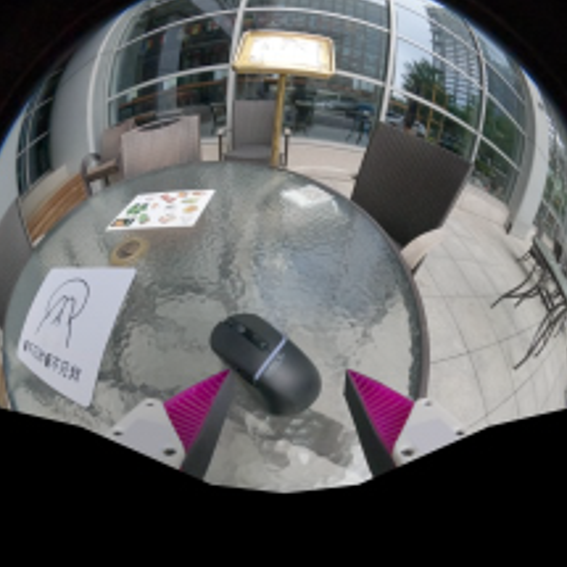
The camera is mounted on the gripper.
The image puts the surface at (230, 146) at a depth of two hundred six centimetres.
Seen from the camera, the surface at (117, 238) lies at a depth of thirty-four centimetres.
From the lens, the surface at (275, 317) is about twenty-six centimetres away.
The vector from the surface at (130, 407) to the surface at (275, 317) has a length of nineteen centimetres.
